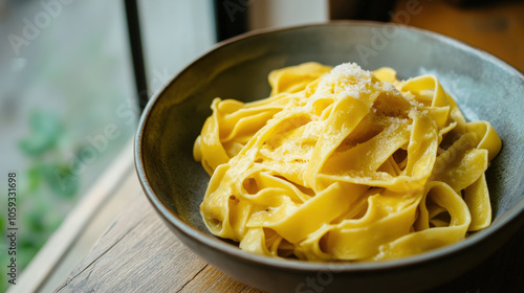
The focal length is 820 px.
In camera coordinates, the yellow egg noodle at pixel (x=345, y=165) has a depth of 37.3 centimetres.
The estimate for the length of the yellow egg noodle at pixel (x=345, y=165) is 13.5 centimetres.
